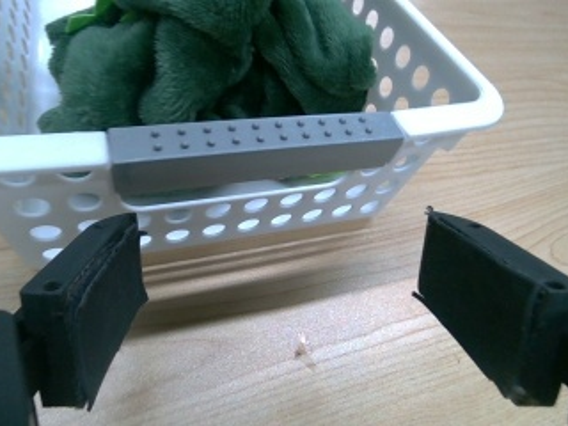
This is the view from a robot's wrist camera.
Depth estimate for the grey handle at <256, 149>, please.
A. 7.1 inches B. 3.8 inches C. 2.0 inches
B.
Any idea how wide the grey handle at <256, 149> is?
A. 0.6 inches B. 1.2 inches
A.
depth from camera for the soft cloth at <220, 54>
A. 2.6 inches B. 5.1 inches C. 10.0 inches
B.
